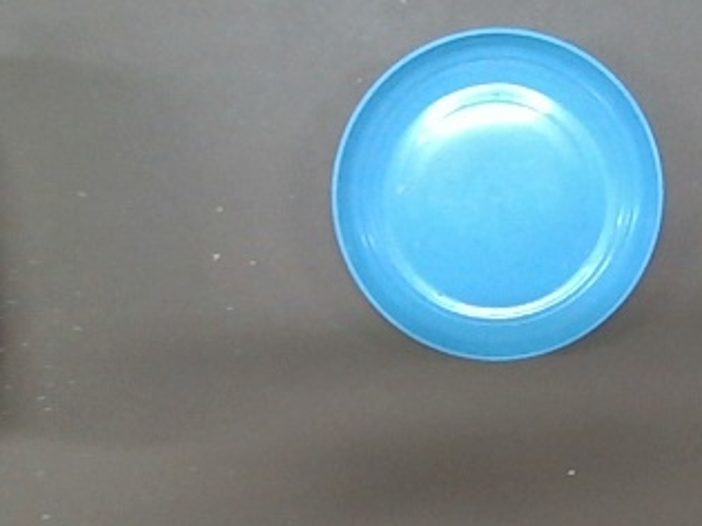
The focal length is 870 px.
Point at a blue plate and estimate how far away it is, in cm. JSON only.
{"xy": [495, 181], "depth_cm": 53.5}
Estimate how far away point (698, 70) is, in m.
0.533
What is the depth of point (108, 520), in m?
0.580
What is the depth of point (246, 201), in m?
0.542
